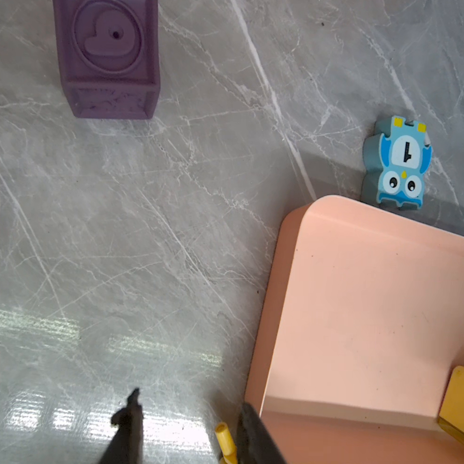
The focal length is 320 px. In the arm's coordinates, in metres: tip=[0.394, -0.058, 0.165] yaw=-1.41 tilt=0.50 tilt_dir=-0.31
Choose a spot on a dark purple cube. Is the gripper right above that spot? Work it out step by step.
Dark purple cube: at (107, 45)
Where the gripper would land: (146, 309)
Error right in the image: about -0.026 m
Error up in the image: about 0.151 m
Image right, in the arm's axes = (cos(yaw), sin(yaw)) = (cos(-1.41), sin(-1.41)) = (0.160, -0.987)
Image up, in the arm's axes = (-sin(yaw), cos(yaw)) = (0.987, 0.160)
Move = error right * image right + error up * image up = -0.026 * (0.160, -0.987) + 0.151 * (0.987, 0.160) = (0.145, 0.050) m
New position = tip + move = (0.394, -0.058) + (0.145, 0.050) = (0.539, -0.008) m
Length of the move = sqrt(0.145^2 + 0.050^2) = 0.153 m
Lined up (within 0.02 m)? 0.153 >= 0.02, so no
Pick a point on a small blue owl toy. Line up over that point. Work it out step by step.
Small blue owl toy: at (398, 166)
Where the gripper would land: (146, 309)
Error right in the image: about 0.207 m
Error up in the image: about 0.106 m
Image right, in the arm's axes = (cos(yaw), sin(yaw)) = (cos(-1.41), sin(-1.41)) = (0.160, -0.987)
Image up, in the arm's axes = (-sin(yaw), cos(yaw)) = (0.987, 0.160)
Move = error right * image right + error up * image up = 0.207 * (0.160, -0.987) + 0.106 * (0.987, 0.160) = (0.138, -0.187) m
New position = tip + move = (0.394, -0.058) + (0.138, -0.187) = (0.532, -0.245) m
Length of the move = sqrt(0.138^2 + (-0.187)^2) = 0.232 m
Lined up before the move (within 0.02 m)? 0.232 >= 0.02, so no
